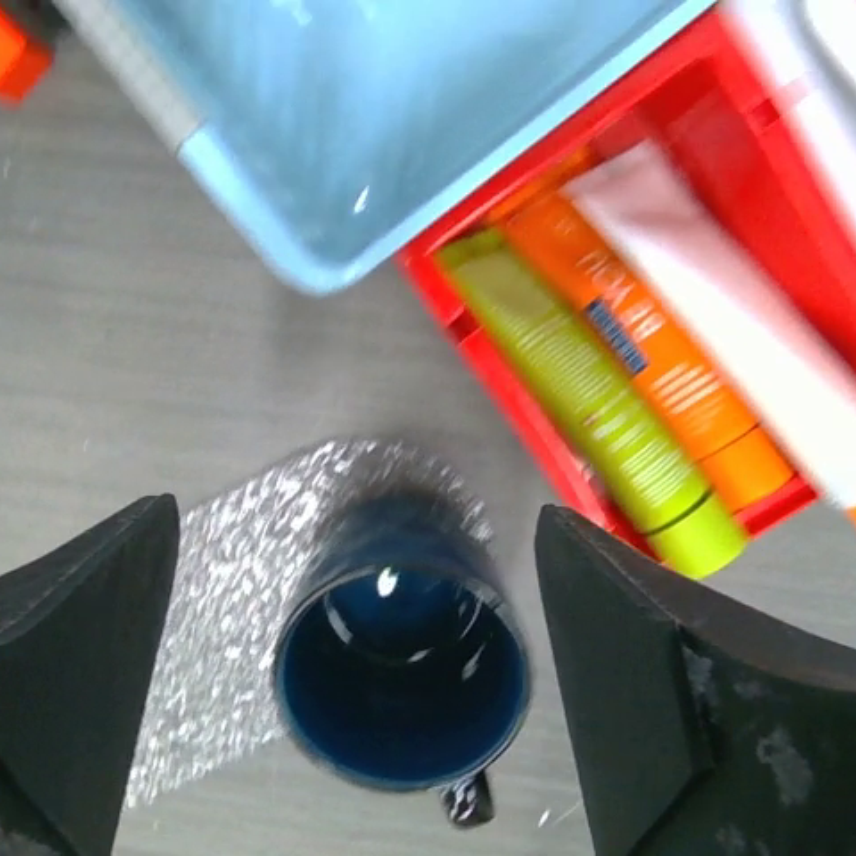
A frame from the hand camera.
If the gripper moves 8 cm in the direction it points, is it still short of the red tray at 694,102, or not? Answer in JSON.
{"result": true}
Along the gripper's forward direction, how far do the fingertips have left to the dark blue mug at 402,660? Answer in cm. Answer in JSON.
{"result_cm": 5.7}
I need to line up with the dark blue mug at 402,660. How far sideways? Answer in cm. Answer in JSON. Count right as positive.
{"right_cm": 1.9}
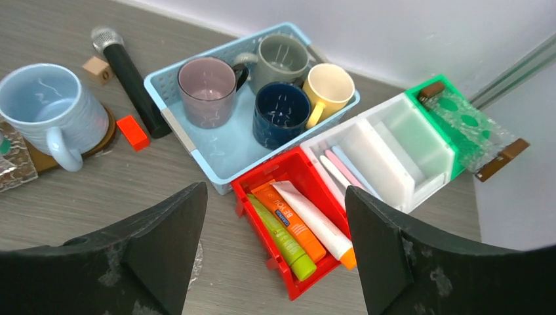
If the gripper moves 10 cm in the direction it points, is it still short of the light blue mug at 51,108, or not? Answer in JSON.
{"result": true}
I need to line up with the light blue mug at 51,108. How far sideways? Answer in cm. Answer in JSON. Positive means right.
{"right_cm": -33.4}
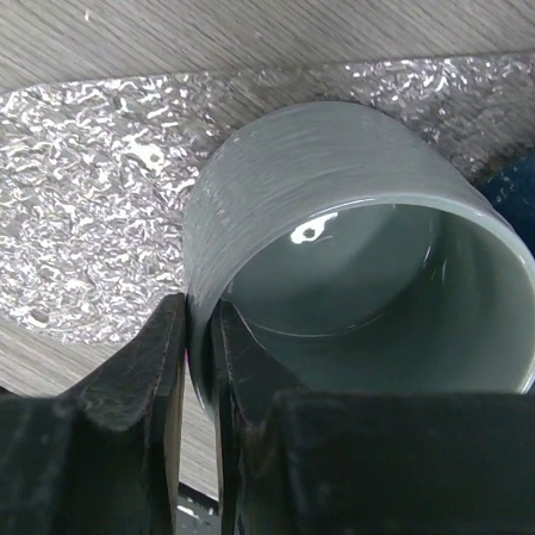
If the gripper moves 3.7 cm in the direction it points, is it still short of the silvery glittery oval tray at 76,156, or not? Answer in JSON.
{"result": true}
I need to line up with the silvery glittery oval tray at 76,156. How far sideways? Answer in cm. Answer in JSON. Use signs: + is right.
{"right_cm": -4.9}
